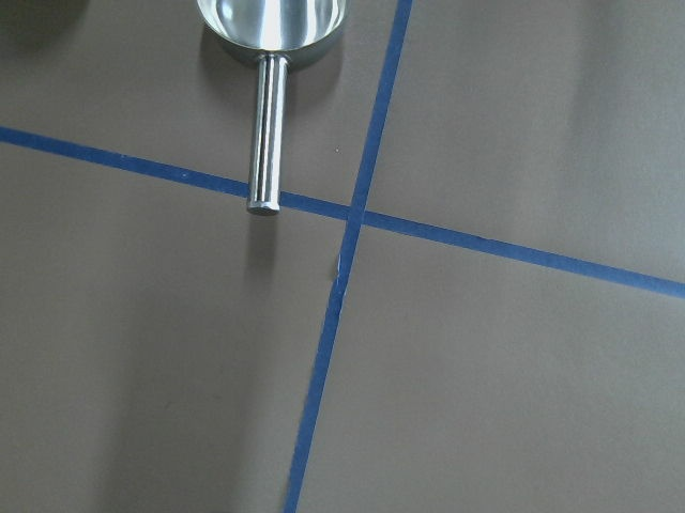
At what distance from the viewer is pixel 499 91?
34.7 cm

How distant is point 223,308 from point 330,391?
0.09 meters

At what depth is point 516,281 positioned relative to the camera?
0.34 metres

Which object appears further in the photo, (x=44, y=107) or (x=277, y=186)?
(x=44, y=107)

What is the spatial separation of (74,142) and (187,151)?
0.07 meters

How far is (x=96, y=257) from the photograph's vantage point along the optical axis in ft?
1.07

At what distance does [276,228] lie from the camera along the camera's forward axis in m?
0.33

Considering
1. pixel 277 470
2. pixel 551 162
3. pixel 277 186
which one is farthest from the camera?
pixel 551 162

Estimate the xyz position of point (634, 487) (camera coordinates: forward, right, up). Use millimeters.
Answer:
(336, 198, -159)

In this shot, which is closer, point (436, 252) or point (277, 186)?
point (277, 186)

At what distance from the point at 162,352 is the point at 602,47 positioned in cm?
37.2

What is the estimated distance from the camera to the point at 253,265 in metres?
0.33

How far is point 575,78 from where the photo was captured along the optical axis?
0.35m

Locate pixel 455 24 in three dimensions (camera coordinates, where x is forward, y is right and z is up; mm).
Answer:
(348, 78, 163)

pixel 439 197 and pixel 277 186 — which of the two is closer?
pixel 277 186

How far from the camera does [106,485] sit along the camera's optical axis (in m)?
0.32

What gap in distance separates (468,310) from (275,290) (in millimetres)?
131

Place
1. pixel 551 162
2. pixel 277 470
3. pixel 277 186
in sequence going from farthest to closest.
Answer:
1. pixel 551 162
2. pixel 277 470
3. pixel 277 186

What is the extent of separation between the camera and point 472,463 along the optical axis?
332 millimetres

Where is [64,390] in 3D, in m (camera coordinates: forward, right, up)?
(0.321, -0.181, -0.088)

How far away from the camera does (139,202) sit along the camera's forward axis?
0.33 m

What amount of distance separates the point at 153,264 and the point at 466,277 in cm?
21.0

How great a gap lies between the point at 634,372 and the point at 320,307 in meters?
0.22
